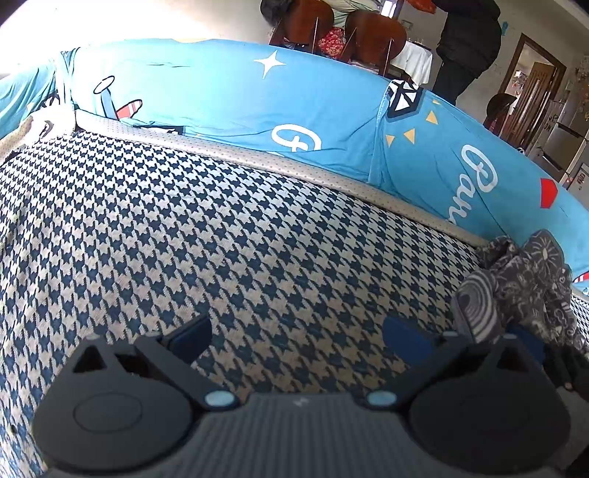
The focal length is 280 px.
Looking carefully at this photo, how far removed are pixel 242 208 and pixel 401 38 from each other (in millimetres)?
1522

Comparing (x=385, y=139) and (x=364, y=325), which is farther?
(x=385, y=139)

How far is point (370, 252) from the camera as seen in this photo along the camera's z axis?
1.036 ft

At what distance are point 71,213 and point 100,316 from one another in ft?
0.534

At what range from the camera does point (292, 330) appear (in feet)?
0.773

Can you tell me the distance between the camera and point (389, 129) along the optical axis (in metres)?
0.355

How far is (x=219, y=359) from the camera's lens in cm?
20.4

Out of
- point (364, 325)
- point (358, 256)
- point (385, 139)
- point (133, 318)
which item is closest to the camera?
point (133, 318)

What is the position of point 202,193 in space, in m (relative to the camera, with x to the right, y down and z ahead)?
(-0.123, -0.075, 0.322)

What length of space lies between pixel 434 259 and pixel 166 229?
0.332 m

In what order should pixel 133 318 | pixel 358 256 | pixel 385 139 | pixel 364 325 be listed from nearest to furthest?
pixel 133 318, pixel 364 325, pixel 358 256, pixel 385 139

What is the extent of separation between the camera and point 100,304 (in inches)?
7.86

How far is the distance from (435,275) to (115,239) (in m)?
0.378

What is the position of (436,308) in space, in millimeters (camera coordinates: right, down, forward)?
(155, 62, 283)

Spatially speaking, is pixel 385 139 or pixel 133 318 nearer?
pixel 133 318

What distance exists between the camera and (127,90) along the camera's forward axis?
37.2 cm

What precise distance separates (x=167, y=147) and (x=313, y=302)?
1.079 ft

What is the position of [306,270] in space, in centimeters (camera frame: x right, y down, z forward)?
(0.5, 1.7, 27.9)

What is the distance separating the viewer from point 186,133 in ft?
1.296

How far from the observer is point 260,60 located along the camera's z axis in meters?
0.338

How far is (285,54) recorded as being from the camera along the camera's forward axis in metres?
0.336

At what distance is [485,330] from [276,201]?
270 millimetres

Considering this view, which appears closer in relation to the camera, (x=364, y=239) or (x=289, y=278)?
(x=289, y=278)
